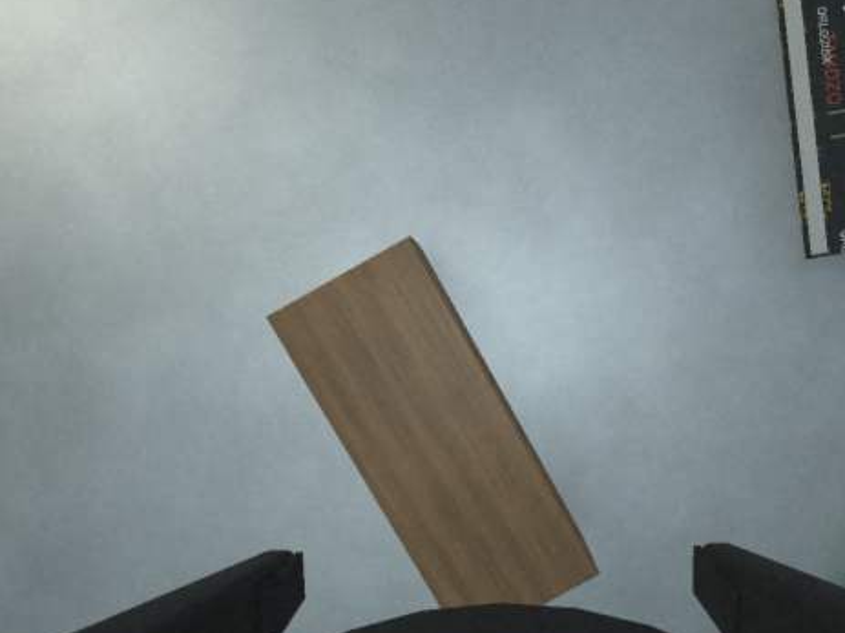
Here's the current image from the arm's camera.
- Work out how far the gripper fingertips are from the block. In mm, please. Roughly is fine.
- Something like 68 mm.
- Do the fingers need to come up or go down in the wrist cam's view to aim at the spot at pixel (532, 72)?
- The gripper should go up.
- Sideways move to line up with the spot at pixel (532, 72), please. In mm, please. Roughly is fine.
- About 13 mm to the right, I think.
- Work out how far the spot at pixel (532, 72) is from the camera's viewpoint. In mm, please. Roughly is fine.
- Approximately 208 mm.
